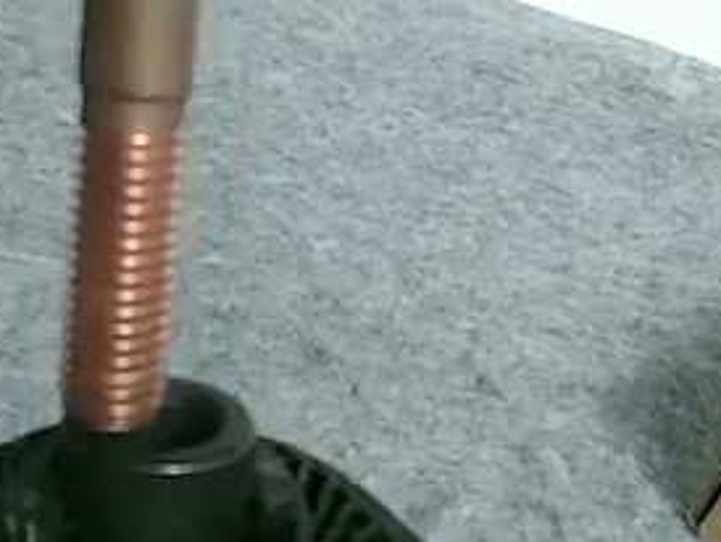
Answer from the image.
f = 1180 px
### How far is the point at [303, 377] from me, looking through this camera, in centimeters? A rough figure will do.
29 cm

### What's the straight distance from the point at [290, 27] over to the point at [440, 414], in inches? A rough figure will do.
7 in

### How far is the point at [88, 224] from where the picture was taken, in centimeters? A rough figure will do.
11 cm

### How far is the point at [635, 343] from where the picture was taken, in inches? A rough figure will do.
13 in

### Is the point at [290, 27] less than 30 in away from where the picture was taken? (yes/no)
Yes

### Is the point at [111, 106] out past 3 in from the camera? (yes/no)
Yes

